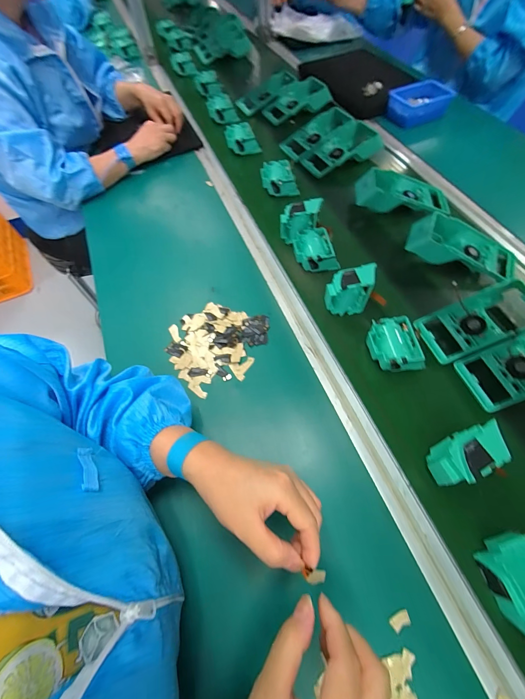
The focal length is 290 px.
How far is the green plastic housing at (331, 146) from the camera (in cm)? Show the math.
Edge pixels: (303, 167), (362, 121)
Real size ≈ 18.5 cm
Size in pixels = √((362 − 303)² + (167 − 121)²) = 75 px
Depth = focal length × real size / size in pixels = 290 × 18.5 / 75 = 71.5 cm
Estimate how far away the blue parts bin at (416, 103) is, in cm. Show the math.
Edge pixels: (385, 115), (455, 93)
Real size ≈ 19.9 cm
Size in pixels = √((455 − 385)² + (115 − 93)²) = 73 px
Depth = focal length × real size / size in pixels = 290 × 19.9 / 73 = 79.1 cm
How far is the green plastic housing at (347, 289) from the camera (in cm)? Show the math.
Edge pixels: (349, 268), (349, 315)
Real size ≈ 7.7 cm
Size in pixels = 315 − 268 = 47 px
Depth = focal length × real size / size in pixels = 290 × 7.7 / 47 = 47.5 cm
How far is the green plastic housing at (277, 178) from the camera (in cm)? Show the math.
Edge pixels: (261, 179), (295, 179)
Real size ≈ 7.8 cm
Size in pixels = 295 − 261 = 34 px
Depth = focal length × real size / size in pixels = 290 × 7.8 / 34 = 66.5 cm
